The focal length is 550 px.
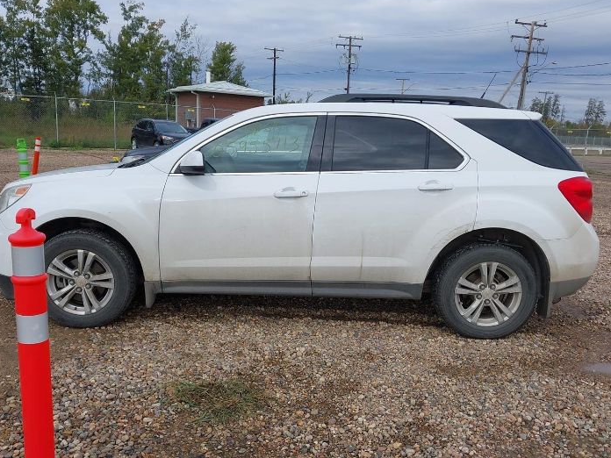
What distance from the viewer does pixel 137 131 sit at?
25416mm

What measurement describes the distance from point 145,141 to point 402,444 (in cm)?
2330

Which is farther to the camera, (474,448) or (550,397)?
(550,397)

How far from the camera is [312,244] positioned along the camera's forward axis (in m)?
4.36

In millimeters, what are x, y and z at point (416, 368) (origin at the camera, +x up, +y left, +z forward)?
(-1007, -796, 3980)

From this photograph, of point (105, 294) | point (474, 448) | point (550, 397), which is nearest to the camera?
point (474, 448)

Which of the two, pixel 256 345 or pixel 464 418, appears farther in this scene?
pixel 256 345

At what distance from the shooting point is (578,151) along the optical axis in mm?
56698

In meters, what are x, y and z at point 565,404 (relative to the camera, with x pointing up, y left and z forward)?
(-1.13, -1.68, 3.60)

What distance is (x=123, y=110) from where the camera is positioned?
30.9m

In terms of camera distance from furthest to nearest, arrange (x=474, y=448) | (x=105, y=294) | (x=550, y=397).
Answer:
(x=105, y=294) > (x=550, y=397) > (x=474, y=448)

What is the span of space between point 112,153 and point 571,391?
26.8 meters

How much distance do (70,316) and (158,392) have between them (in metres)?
1.32

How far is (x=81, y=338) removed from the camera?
419cm

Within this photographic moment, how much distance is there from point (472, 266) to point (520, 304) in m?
0.50

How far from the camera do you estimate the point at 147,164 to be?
14.8 feet

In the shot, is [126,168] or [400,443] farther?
[126,168]

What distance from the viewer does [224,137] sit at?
4463 mm

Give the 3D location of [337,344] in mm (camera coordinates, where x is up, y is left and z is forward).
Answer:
(-907, -250, 4331)

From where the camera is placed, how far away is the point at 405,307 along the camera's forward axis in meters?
5.27

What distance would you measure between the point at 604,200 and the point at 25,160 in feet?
49.1

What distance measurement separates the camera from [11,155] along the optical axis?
22917 millimetres

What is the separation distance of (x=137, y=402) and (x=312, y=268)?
1.72 metres
